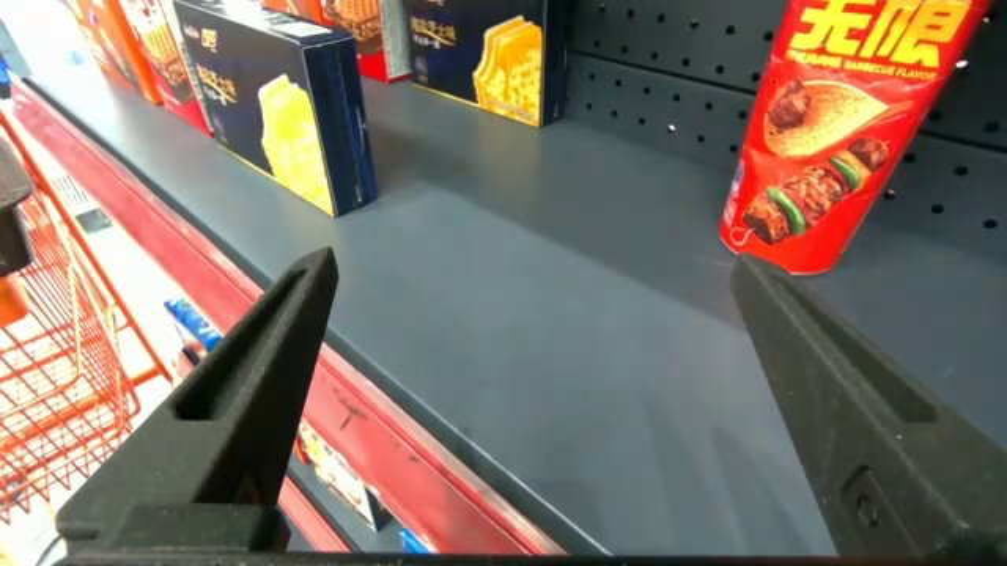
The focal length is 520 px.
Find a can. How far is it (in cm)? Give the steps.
Location: (866, 55)
Edges: (764, 72), (903, 150)
Apparent size = √((903 − 764)² + (150 − 72)²) = 159 px
True size ≈ 7.8 cm
Distance from the camera = focal length × true size / apparent size = 520 × 7.8 / 159 = 25.5 cm
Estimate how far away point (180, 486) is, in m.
0.065
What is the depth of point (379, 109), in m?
0.517
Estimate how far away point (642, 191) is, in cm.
40.1
